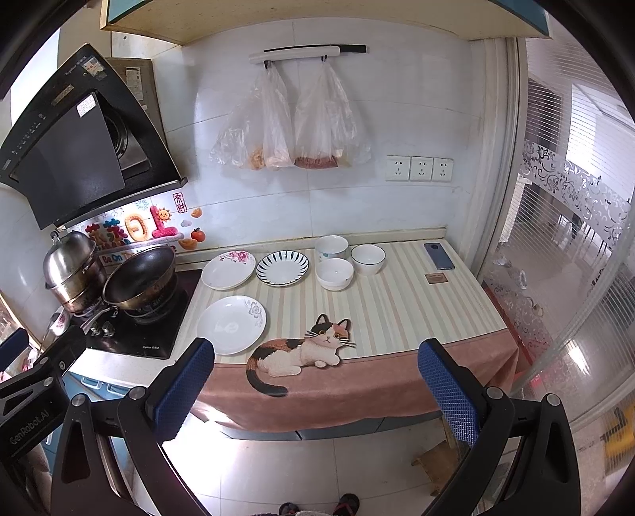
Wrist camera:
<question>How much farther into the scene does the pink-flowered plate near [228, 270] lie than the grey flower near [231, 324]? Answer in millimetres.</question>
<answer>209 mm</answer>
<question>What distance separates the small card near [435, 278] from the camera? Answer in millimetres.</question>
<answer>778 mm</answer>
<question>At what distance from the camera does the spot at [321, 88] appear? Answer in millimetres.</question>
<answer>570 mm</answer>
